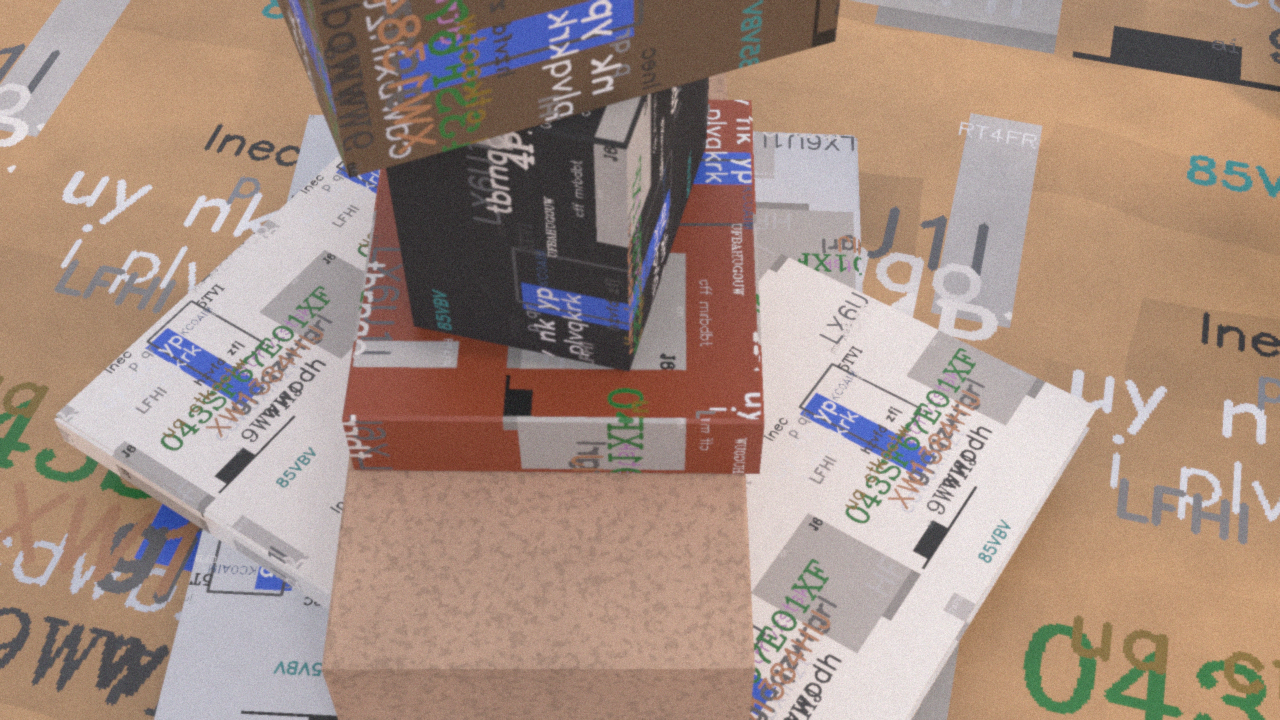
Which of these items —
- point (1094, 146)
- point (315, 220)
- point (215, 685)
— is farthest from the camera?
point (1094, 146)

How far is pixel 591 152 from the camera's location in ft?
0.97

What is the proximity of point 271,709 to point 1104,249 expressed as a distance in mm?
276

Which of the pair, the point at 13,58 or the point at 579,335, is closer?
the point at 579,335

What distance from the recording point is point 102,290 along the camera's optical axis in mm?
485

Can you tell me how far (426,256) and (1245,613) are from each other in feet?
0.76

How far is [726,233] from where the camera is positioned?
1.215ft

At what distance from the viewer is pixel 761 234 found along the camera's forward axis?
47.8 centimetres

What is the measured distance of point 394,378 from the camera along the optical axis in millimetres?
345

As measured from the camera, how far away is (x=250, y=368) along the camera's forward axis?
435 mm

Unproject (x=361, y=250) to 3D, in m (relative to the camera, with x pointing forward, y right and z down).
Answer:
(0.460, -0.078, -0.031)

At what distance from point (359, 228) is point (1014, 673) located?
0.707 ft

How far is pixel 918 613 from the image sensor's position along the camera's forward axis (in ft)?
1.28

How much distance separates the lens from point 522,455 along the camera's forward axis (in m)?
0.35

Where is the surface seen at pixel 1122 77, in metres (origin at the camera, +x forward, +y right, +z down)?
(0.540, 0.159, -0.093)

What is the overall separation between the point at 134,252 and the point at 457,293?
0.19 m

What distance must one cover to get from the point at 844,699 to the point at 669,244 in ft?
0.37

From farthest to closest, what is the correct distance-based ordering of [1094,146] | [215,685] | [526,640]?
[1094,146] > [215,685] > [526,640]

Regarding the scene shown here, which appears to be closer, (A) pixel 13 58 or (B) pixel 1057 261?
(B) pixel 1057 261

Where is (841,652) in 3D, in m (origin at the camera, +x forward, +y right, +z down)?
(0.383, 0.047, 0.068)

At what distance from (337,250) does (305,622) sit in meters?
0.11

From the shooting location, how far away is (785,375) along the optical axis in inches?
17.04
